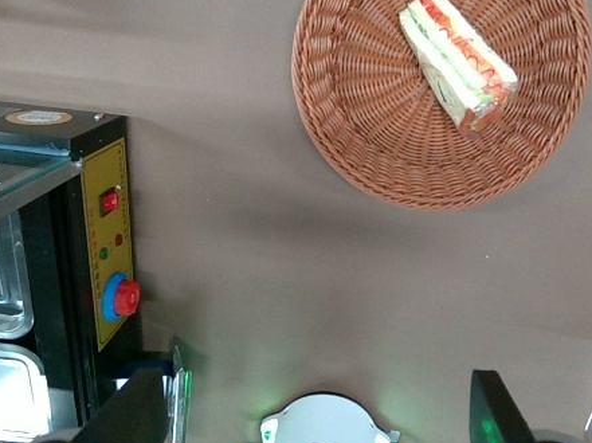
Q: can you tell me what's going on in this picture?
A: it's a view down onto a grey surface with a packaged sandwich in a round wicker basket, a black machine with a yellow control panel on the left, and parts of a gripper along the bottom.
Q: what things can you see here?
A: a wicker basket, a wrapped sandwich, a black machine with a yellow panel, some shiny metal or plastic containers, a white rounded device and dark gripper fingers.
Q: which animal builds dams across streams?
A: a beaver
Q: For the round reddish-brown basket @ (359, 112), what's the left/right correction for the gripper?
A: right: 1.3 cm
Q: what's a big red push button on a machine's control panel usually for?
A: stopping it in an emergency
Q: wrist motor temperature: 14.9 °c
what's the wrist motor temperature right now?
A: the wrist motor is at 14.9 °c.
